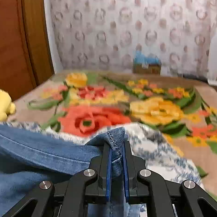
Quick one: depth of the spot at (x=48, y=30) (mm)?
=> about 1762 millimeters
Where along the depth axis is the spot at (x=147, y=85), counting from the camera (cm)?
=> about 104.6 centimeters
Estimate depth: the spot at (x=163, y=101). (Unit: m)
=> about 0.848 meters
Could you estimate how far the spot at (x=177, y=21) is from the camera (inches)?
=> about 52.2 inches
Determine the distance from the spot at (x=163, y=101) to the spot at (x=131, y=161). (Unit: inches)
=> about 32.8 inches
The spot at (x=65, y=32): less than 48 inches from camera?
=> nope
